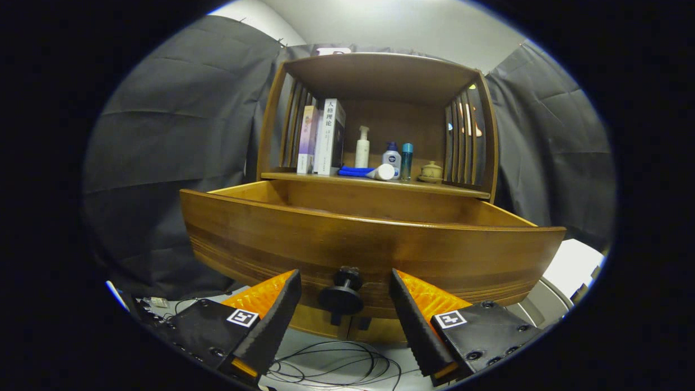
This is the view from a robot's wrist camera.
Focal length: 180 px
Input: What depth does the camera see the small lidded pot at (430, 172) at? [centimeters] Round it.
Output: roughly 55 cm
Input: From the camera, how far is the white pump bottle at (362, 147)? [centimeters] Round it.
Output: roughly 59 cm
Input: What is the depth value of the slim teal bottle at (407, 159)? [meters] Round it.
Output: roughly 0.57 m
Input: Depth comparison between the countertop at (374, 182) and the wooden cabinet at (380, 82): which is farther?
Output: the wooden cabinet
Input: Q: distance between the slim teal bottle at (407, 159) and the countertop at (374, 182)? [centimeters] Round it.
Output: roughly 28 cm
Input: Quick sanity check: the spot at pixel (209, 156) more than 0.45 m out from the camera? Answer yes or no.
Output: yes
